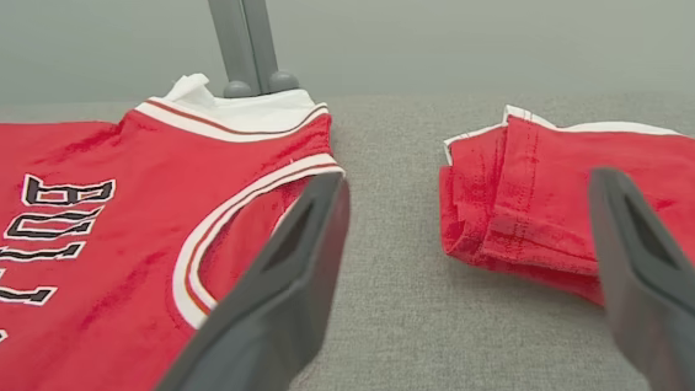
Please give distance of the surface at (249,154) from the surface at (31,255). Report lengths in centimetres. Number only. 13.9
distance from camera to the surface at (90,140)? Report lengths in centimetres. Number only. 47.4
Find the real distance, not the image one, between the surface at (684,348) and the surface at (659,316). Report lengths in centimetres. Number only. 0.6
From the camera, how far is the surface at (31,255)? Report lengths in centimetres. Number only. 37.4
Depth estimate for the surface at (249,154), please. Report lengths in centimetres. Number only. 43.6
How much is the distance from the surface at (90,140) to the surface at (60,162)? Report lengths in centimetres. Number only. 2.7
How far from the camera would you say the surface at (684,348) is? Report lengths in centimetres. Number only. 6.9
